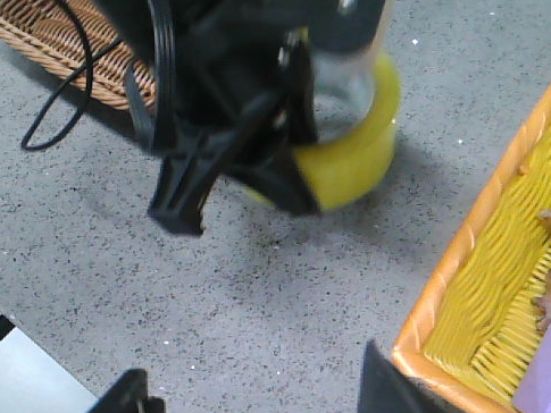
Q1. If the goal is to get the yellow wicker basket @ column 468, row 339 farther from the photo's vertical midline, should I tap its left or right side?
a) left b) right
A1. a)

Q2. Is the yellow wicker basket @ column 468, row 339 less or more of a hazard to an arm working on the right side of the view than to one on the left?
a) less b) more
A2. b)

